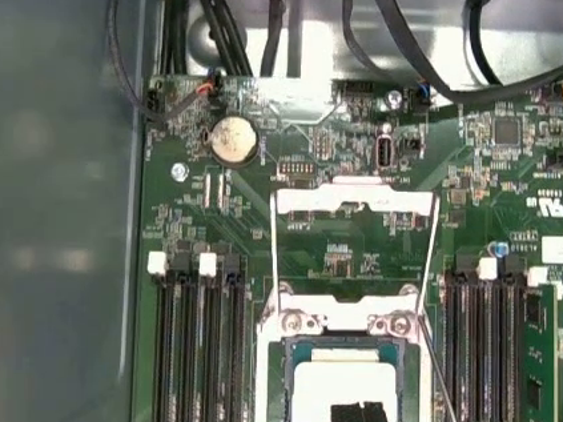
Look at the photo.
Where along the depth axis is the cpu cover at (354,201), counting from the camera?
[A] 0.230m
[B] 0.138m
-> [A] 0.230m
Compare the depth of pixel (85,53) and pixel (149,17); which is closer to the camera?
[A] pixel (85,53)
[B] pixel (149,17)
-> [A] pixel (85,53)
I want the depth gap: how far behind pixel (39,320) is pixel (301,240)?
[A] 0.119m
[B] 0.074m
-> [B] 0.074m
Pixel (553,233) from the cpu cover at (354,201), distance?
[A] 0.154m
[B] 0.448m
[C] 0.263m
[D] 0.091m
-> [D] 0.091m
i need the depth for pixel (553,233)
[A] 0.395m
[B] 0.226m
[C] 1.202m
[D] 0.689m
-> [B] 0.226m
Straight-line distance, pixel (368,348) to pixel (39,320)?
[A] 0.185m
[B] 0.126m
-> [B] 0.126m
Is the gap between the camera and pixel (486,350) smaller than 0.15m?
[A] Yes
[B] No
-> [B] No
